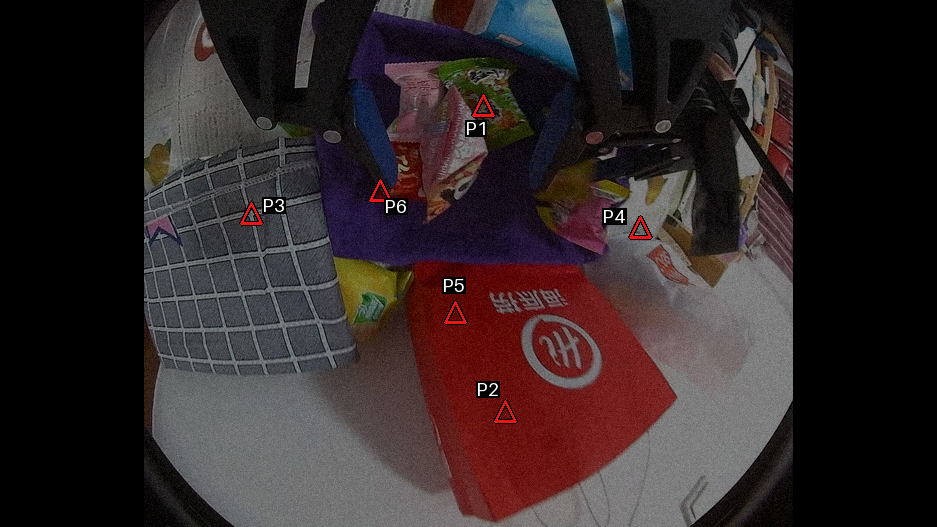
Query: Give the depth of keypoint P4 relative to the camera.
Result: 394 millimeters
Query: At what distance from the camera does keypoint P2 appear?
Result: 149 millimeters
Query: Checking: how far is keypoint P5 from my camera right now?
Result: 220 millimeters
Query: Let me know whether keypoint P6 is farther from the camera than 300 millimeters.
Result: No
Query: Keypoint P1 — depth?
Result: 162 millimeters
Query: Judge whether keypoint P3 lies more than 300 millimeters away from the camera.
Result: No
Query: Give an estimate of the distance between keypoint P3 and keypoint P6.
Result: 124 millimeters
